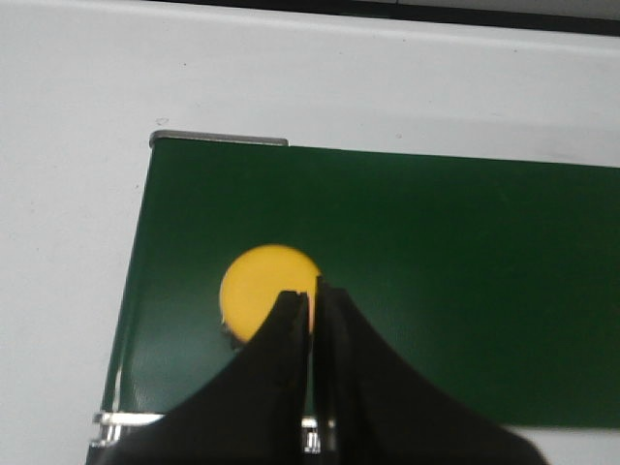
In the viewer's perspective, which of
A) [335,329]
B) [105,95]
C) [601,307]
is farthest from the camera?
[105,95]

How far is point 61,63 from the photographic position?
0.37m

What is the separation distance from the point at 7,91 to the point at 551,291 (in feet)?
1.29

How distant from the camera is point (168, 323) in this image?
23.8 cm

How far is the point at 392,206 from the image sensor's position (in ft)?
0.88

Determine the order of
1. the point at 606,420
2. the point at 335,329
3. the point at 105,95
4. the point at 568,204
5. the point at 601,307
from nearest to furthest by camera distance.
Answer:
the point at 335,329 < the point at 606,420 < the point at 601,307 < the point at 568,204 < the point at 105,95

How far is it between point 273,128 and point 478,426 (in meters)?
0.32

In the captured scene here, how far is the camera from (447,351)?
0.24 metres

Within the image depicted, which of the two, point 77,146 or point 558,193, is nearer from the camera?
point 558,193

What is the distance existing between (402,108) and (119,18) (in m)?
0.24

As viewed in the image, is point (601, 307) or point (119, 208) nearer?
point (601, 307)

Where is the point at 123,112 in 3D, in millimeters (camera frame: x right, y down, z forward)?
(-141, -74, 359)

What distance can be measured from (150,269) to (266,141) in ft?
0.32

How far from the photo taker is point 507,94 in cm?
38.7

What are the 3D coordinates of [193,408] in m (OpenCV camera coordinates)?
(-0.016, 0.028, 0.067)

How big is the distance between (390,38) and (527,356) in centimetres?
27.5

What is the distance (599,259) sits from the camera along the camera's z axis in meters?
0.26

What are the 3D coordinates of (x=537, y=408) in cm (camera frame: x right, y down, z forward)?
(11.0, 9.6, 23.2)

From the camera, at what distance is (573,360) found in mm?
242

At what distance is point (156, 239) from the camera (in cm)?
25.4

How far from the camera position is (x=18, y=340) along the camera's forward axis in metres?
0.29

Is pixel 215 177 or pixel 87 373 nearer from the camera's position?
pixel 215 177
